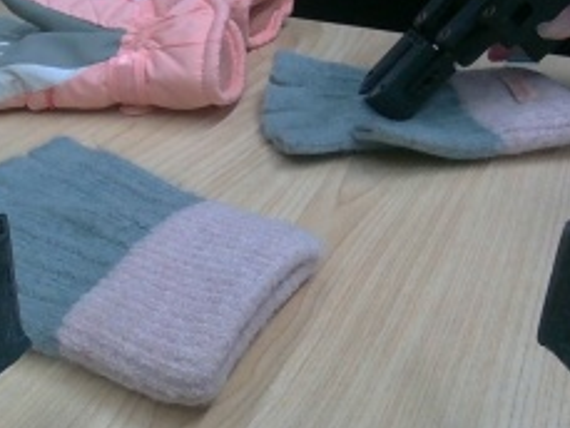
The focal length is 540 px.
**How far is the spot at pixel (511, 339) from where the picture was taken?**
17.7 centimeters

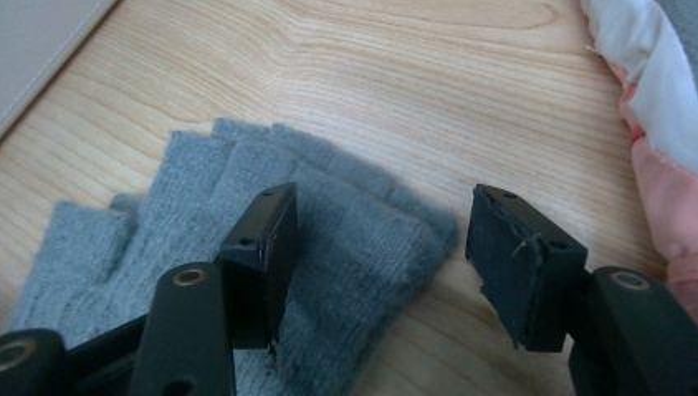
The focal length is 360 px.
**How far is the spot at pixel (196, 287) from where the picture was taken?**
6.1 centimeters

